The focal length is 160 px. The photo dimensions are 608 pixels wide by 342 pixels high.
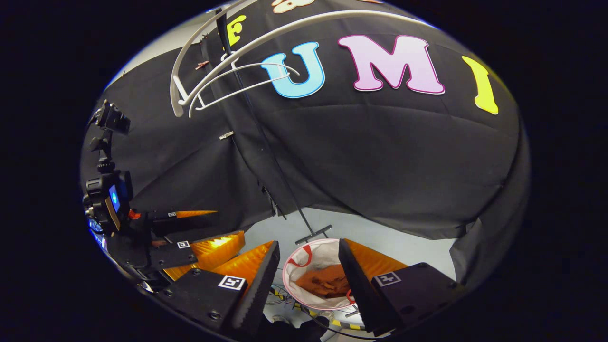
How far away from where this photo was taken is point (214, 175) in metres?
0.949

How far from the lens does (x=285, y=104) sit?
66.5 cm

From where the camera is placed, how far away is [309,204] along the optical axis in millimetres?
1283

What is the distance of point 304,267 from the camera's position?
56.0cm

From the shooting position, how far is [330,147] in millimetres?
724

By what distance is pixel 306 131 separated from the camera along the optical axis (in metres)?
0.729

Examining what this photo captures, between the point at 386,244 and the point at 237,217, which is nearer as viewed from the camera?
the point at 386,244

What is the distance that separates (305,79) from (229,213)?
1235mm

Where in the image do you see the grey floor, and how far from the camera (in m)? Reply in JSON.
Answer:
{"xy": [380, 232], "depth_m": 0.915}

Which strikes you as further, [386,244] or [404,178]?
[386,244]

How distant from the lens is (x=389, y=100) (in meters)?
0.417

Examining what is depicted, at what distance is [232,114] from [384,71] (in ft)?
3.029

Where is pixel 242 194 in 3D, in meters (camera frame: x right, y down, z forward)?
(-0.509, 0.175, 1.136)

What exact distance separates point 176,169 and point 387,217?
1.467 m

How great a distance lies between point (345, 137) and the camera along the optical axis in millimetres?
637

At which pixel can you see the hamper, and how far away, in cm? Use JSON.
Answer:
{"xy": [304, 251], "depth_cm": 56.3}

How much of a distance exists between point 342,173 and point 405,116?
0.479 m

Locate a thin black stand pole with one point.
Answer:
(270, 147)

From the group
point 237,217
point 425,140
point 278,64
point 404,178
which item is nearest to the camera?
point 278,64

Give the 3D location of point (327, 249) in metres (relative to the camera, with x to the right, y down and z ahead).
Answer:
(0.094, 0.361, 0.573)
